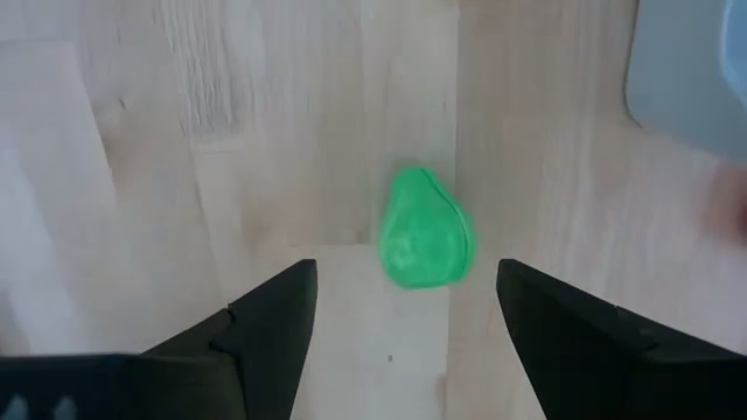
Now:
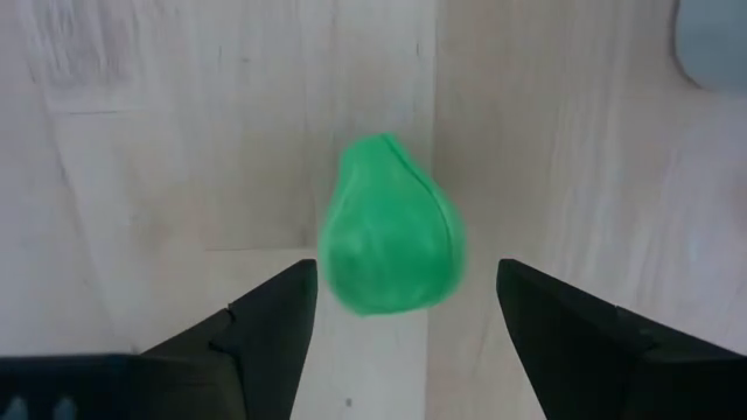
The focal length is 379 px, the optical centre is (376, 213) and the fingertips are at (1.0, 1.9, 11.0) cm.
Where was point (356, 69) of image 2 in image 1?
[401, 118]
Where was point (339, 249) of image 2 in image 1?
[393, 247]
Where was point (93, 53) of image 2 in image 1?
[223, 113]
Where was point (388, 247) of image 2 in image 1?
[427, 246]
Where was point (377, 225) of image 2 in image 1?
[419, 231]
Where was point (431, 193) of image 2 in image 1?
[454, 209]
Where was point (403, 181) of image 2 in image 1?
[435, 201]
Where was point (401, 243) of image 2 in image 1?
[435, 244]
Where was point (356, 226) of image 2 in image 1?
[406, 232]
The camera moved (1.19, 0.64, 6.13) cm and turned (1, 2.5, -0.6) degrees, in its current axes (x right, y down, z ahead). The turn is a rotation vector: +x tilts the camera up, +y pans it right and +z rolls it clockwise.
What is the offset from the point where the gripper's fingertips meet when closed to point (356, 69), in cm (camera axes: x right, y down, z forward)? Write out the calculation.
Match in image 1: (401, 118)
Lens distortion: small
Without the rotation = (401, 118) rotated by (-1, -2.5, 0.6) degrees = (385, 125)
Shift in y = 125 - 69 = 56 px
Pixels from centre = 125 - 213 = -88 px
Depth = (focal length · move down - pixels from centre · move ahead) / shift = (379 · 0.64 - (-88) · 6.13) / 56 = (242.56 - (-539.44)) / 56 = 782 / 56 = 14.0 cm
Right of the camera = (x - centre x) · depth / focal length = (356 - 376) · 14.0 / 379 = -0.7 cm
Down from the camera = (y - centre y) · depth / focal length = (69 - 213) · 14.0 / 379 = -5.3 cm
Offset = (right, down, depth) - fingertips = (-0.7, -5.3, 14.0) - (1.0, 1.9, 11.0) = (-1.7, -7.2, 3.0) cm
Would closing now pinch that exact spot? no
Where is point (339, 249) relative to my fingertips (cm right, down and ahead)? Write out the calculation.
Match in image 1: (393, 247)
Lens distortion: small
Without the rotation = (393, 247) rotated by (-1, -2.5, 0.6) degrees = (376, 254)
Shift in x = 376 - 339 = 37 px
Pixels from centre = 376 - 376 = 0 px
Depth = (focal length · move right - pixels from centre · move ahead) / shift = (379 · 1.19 - 0 · 6.13) / 37 = (451.01 - 0) / 37 = 451.01 / 37 = 12.2 cm
Right of the camera = (x - centre x) · depth / focal length = (339 - 376) · 12.2 / 379 = -1.2 cm
Down from the camera = (y - centre y) · depth / focal length = (249 - 213) · 12.2 / 379 = 1.2 cm
Offset = (right, down, depth) - fingertips = (-1.2, 1.2, 12.2) - (1.0, 1.9, 11.0) = (-2.2, -0.7, 1.2) cm
Would closing now pinch that exact spot? maybe
